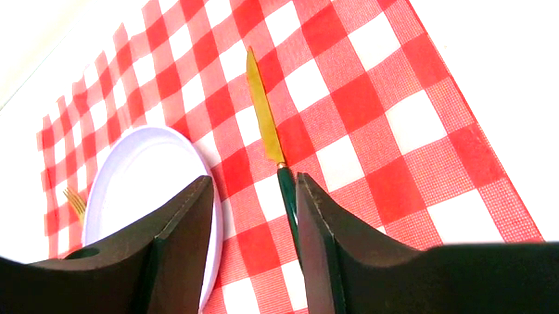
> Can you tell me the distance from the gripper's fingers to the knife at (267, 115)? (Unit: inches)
5.8 in.
